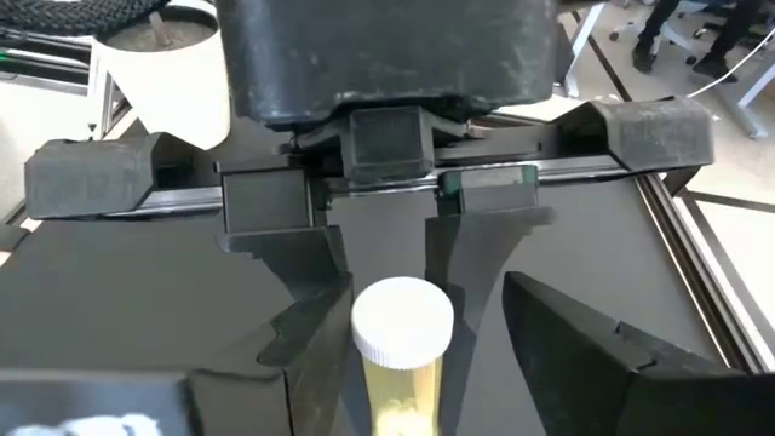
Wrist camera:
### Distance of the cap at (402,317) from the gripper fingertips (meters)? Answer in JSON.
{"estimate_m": 0.013}

